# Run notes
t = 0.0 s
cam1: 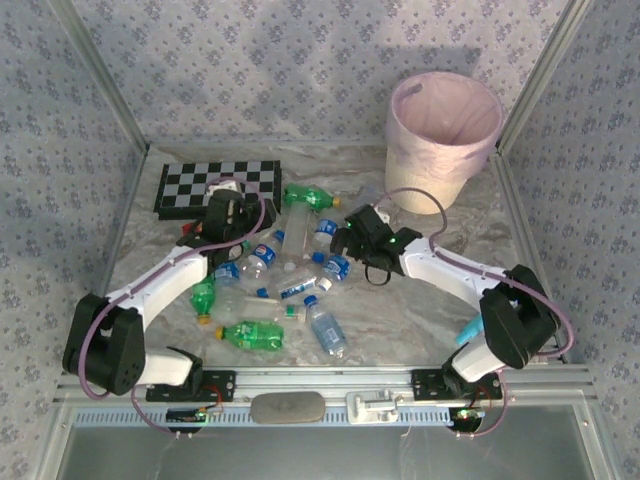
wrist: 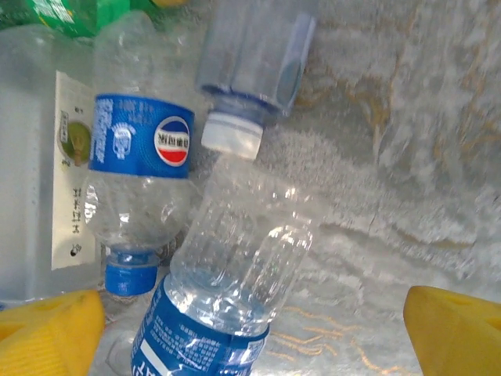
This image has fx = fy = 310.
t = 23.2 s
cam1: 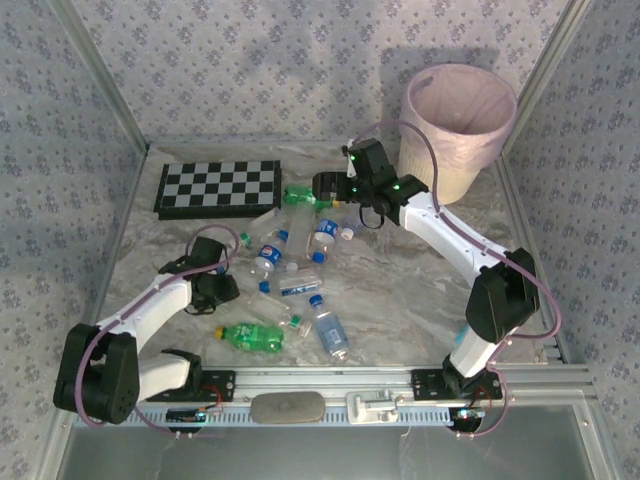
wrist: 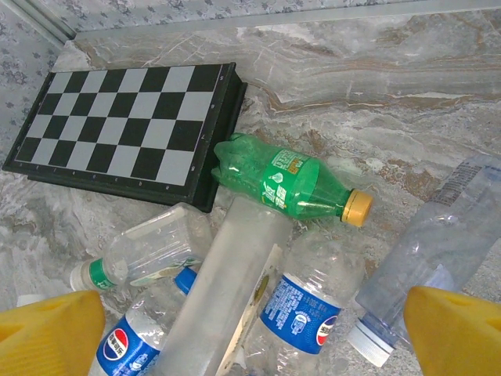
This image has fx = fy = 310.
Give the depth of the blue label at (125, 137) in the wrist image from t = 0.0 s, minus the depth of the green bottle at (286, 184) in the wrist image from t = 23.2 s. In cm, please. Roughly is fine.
-11 centimeters.
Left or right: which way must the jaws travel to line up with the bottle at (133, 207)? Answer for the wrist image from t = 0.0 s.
Left.
